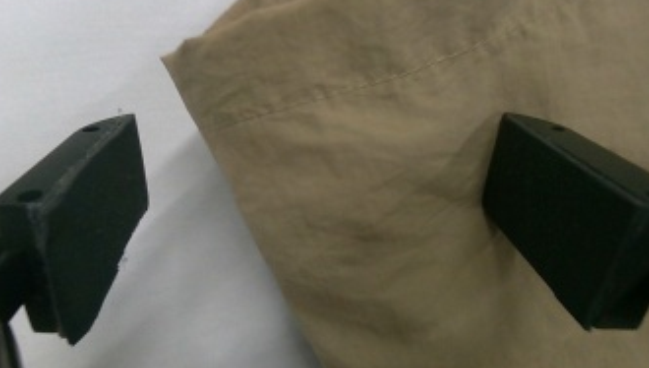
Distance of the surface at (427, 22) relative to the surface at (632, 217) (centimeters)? About 5.8 centimeters.
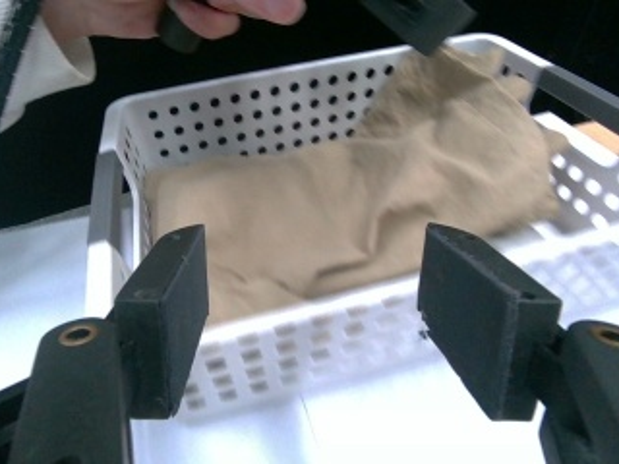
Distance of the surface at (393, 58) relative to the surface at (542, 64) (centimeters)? About 9.8 centimeters.
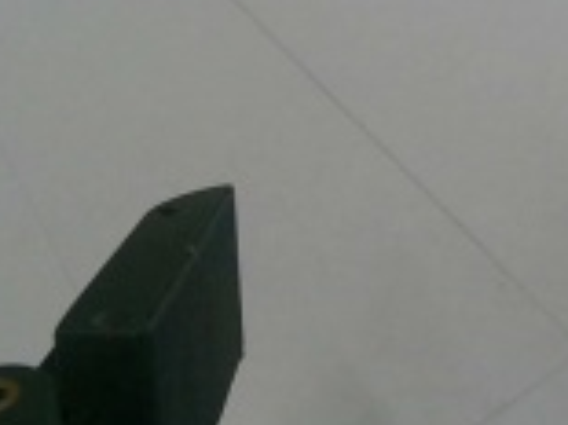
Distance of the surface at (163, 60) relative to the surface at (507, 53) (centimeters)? About 11.5 centimeters.
